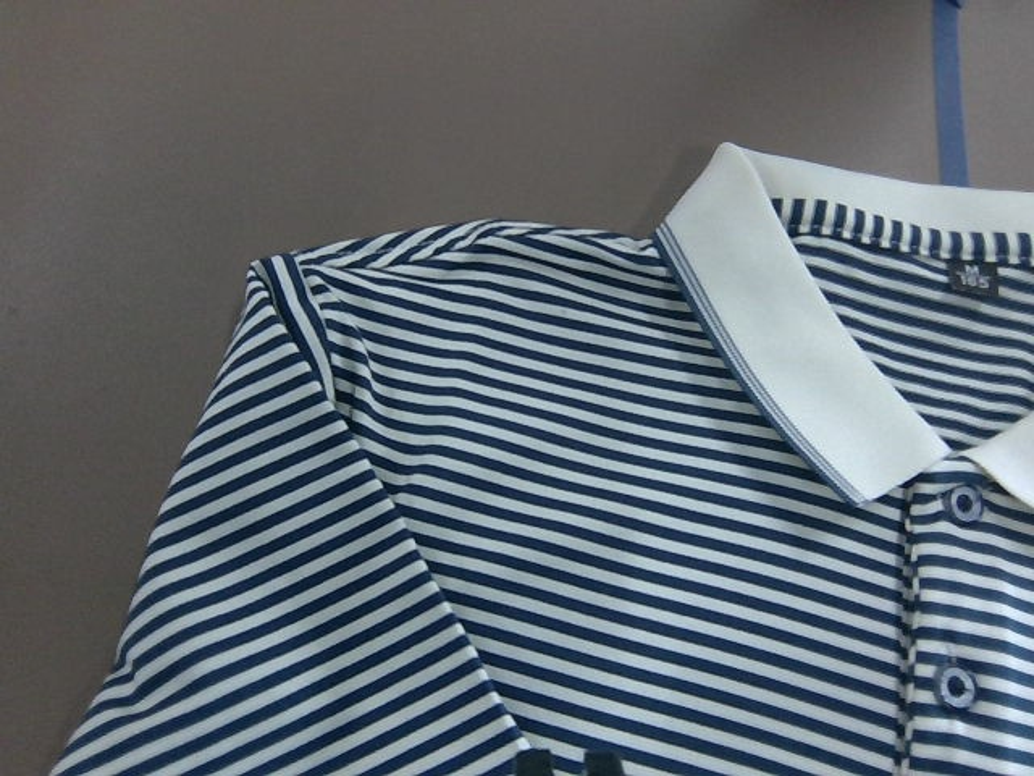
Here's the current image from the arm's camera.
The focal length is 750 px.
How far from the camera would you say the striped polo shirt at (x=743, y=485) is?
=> 0.213 metres
